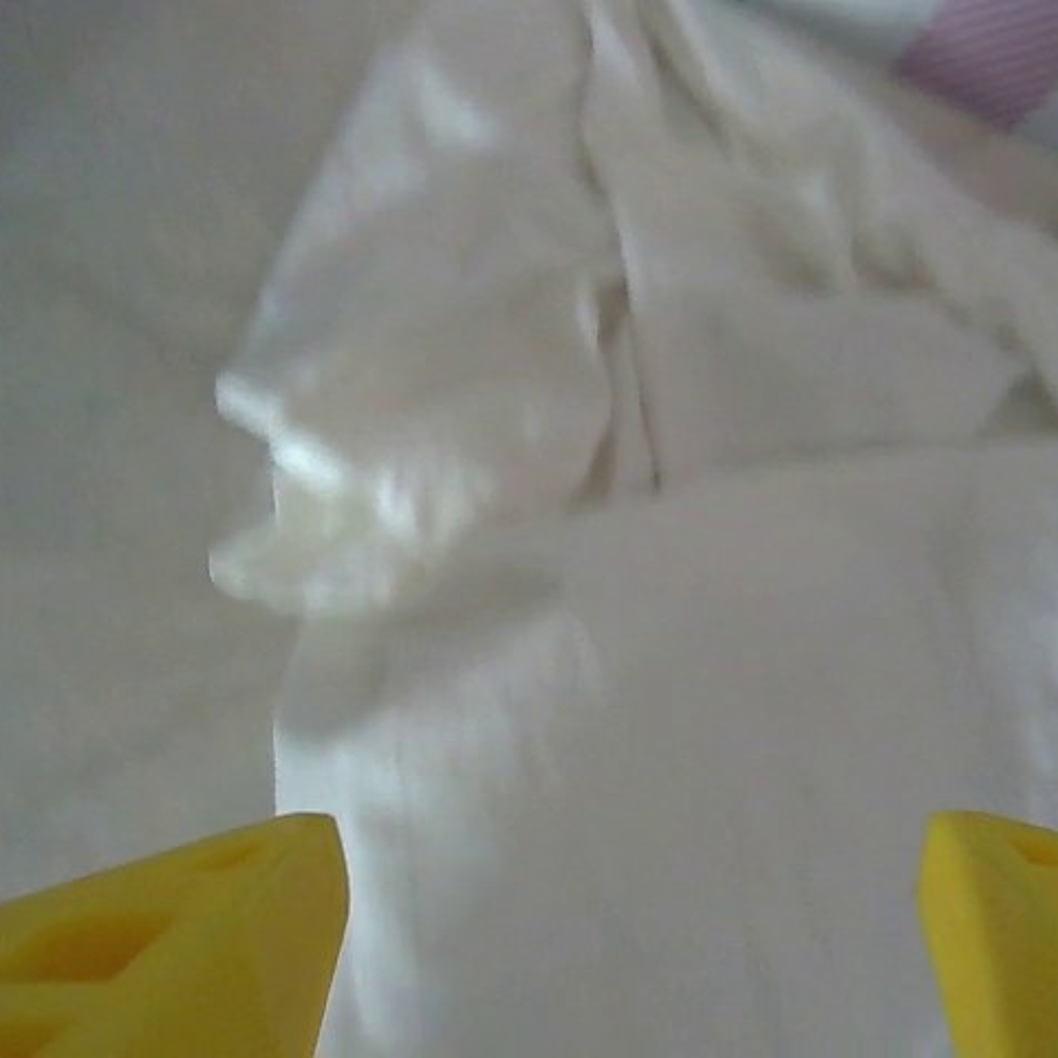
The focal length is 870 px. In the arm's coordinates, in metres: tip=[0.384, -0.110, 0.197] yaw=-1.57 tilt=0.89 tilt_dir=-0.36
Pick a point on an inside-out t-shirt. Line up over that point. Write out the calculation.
Inside-out t-shirt: pixel (814, 686)
Where the gripper would land: (383, 861)
Offset right in the picture: about 0.151 m
Offset up in the picture: about 0.059 m
Picture right, in the arm's axes = (cos(yaw), sin(yaw)) = (cos(-1.57), sin(-1.57)) = (0.001, -1.000)
Picture up, in the arm's axes = (-sin(yaw), cos(yaw)) = (1.000, 0.001)
Move = offset right * picture right + offset up * picture up = 0.151 * (0.001, -1.000) + 0.059 * (1.000, 0.001) = (0.059, -0.151) m
Goal = tip + move = (0.384, -0.110) + (0.059, -0.151) = (0.443, -0.261) m
Distance to move = sqrt(0.059^2 + (-0.151)^2) = 0.162 m
Lined up before moving (within 0.02 m)? 0.162 >= 0.02, so no
